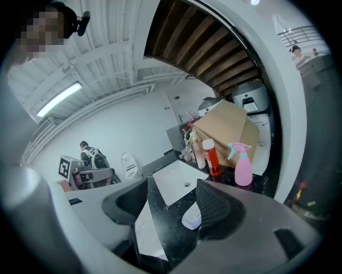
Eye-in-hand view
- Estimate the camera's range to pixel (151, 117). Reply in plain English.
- From the viewpoint of this photo, pixel (151, 117) is 2603 millimeters away.
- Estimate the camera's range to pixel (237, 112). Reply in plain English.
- From the viewpoint of this photo, pixel (237, 112) is 541 millimeters away.
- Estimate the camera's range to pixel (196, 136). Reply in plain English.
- From the viewpoint of this photo, pixel (196, 136) is 511 millimeters away.
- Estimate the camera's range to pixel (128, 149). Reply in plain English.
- From the viewpoint of this photo, pixel (128, 149) is 2250 millimeters away.
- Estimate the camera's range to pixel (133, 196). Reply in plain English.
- From the viewpoint of this photo, pixel (133, 196) is 61 millimeters away.
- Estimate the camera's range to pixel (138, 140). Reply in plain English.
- From the viewpoint of this photo, pixel (138, 140) is 2397 millimeters away.
